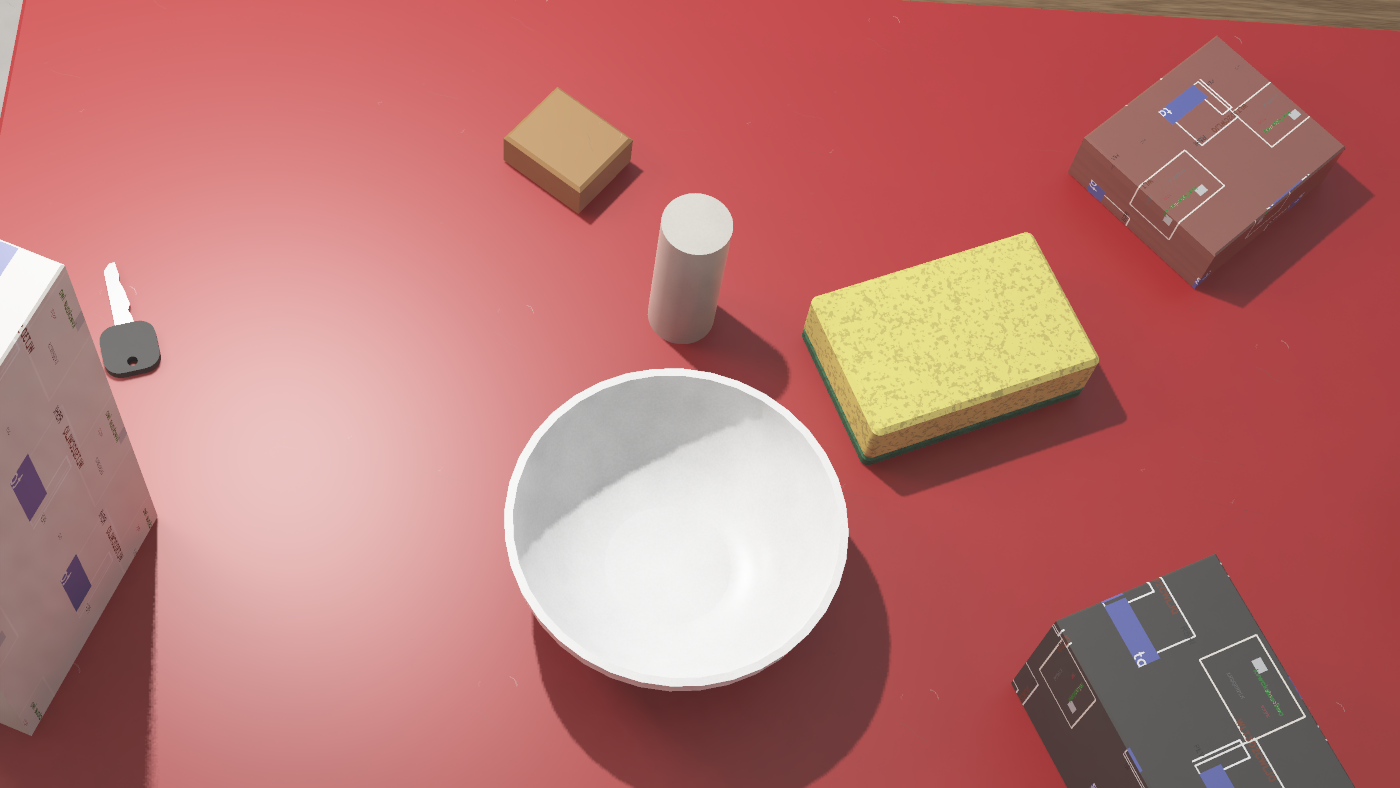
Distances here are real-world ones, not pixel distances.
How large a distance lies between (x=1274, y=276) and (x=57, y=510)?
19.42 inches

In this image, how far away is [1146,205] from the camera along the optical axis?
2.662 feet

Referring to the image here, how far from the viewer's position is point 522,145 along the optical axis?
2.620 ft

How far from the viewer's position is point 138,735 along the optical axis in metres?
0.693

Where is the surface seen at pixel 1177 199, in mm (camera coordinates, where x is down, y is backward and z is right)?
(-79, -806, 194)

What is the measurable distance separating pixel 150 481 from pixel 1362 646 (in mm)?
462

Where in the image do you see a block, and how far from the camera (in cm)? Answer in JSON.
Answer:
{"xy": [567, 150], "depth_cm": 80.0}

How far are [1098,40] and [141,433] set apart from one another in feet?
1.449

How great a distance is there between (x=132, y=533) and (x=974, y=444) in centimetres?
32.0

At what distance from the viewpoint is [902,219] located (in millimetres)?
822

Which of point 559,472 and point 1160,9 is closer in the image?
point 559,472

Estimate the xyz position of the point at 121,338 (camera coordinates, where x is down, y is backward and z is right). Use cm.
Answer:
(-2.1, -75.8, -22.2)

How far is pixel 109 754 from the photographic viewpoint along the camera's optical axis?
690 millimetres

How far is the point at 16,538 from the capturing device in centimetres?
61.0

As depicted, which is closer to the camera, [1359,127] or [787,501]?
[787,501]

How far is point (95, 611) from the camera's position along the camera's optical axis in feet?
2.310

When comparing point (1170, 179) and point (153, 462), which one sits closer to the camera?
point (153, 462)

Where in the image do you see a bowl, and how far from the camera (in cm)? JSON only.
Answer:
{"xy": [675, 529], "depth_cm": 74.4}

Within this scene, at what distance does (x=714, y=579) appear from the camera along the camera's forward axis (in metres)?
0.737
